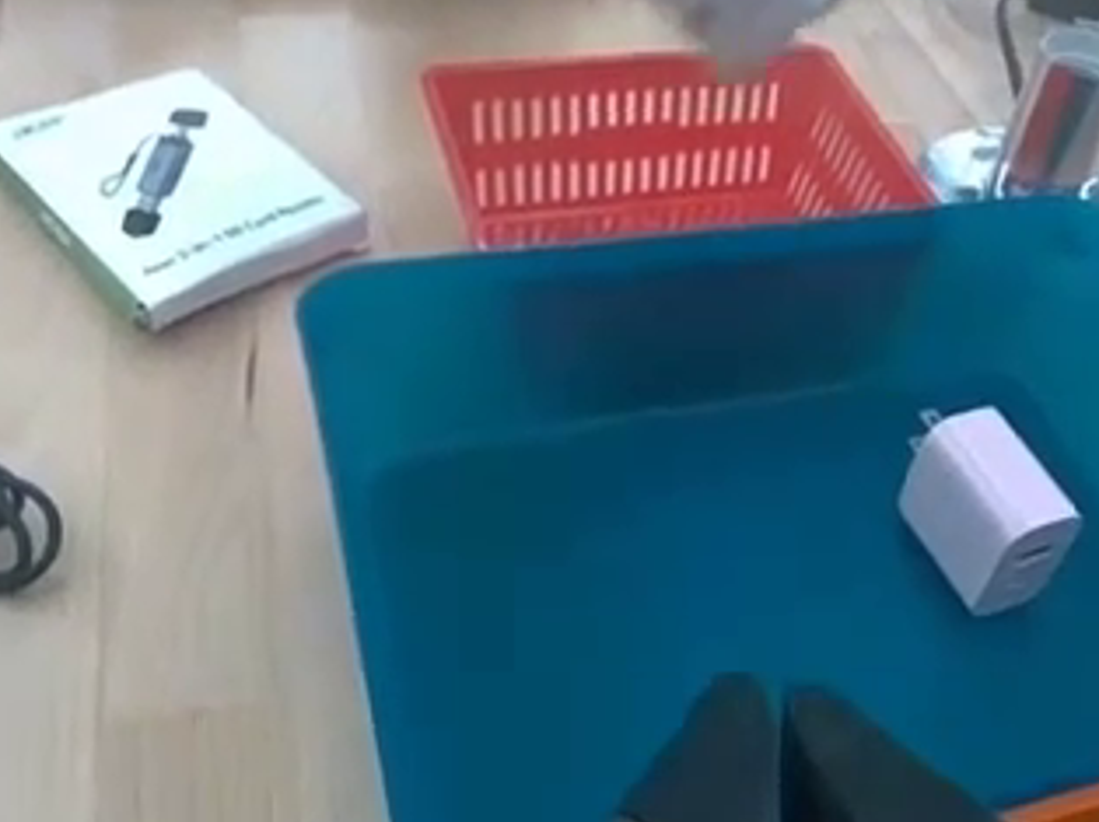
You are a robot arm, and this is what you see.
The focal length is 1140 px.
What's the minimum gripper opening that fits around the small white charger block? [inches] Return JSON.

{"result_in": 2.2}

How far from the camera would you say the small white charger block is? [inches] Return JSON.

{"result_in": 12.3}

